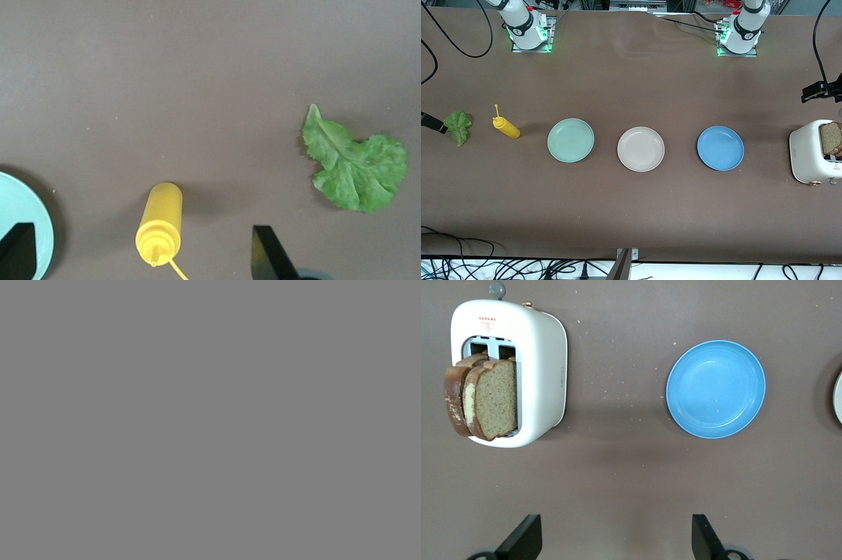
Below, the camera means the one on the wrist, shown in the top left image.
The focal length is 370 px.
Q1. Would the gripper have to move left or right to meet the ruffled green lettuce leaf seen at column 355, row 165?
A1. Right

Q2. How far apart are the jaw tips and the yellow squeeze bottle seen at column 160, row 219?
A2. 23.9 centimeters

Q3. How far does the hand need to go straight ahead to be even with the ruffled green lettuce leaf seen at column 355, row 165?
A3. 32.3 centimeters

